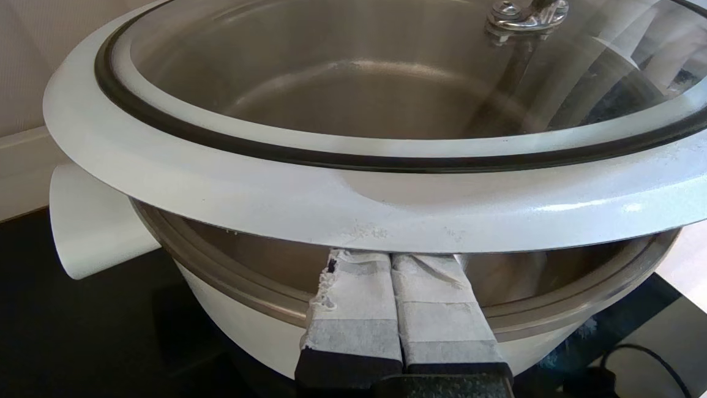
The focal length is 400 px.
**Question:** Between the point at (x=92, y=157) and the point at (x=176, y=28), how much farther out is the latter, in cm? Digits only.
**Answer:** 9.6

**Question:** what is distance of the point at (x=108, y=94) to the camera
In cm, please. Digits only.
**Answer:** 12.9

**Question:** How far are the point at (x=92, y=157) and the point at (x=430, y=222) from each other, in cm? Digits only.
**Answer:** 9.7

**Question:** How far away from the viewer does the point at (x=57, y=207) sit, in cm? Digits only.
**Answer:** 19.7

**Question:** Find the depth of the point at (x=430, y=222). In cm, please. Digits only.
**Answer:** 9.4

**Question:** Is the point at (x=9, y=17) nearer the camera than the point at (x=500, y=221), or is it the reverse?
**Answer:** point at (x=500, y=221)

